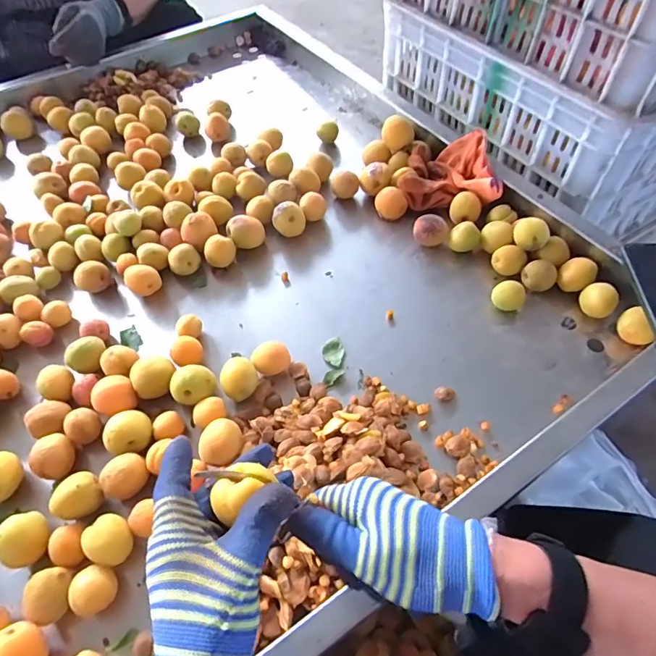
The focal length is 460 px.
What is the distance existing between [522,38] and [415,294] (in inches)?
15.36

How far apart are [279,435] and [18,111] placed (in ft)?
2.550

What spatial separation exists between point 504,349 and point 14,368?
1.916 feet

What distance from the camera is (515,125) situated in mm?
700

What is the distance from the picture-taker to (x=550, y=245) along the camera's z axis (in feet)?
1.925

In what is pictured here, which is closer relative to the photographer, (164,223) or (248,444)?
(248,444)

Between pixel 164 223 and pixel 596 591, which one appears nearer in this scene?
pixel 596 591

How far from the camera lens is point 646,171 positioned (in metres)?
0.685

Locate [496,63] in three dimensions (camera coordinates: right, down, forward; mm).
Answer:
(247, -389, 675)

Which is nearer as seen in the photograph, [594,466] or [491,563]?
[491,563]

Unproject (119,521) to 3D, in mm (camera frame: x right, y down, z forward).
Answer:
(-187, 174, 411)

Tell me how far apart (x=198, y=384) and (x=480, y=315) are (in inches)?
13.77

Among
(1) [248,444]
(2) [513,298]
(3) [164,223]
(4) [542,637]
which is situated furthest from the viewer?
(3) [164,223]

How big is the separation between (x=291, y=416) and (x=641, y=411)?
2.310 ft

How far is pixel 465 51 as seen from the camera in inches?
28.04

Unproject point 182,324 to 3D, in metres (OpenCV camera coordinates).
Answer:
(-0.173, -0.005, 0.547)

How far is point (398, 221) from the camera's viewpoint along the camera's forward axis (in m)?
0.695

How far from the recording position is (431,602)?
0.269 m

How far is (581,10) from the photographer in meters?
0.557

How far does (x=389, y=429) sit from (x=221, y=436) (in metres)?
0.169

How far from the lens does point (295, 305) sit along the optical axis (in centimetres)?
59.9

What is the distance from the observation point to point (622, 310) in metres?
0.551

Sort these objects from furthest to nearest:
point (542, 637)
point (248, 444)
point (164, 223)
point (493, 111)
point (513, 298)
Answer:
point (493, 111)
point (164, 223)
point (513, 298)
point (248, 444)
point (542, 637)
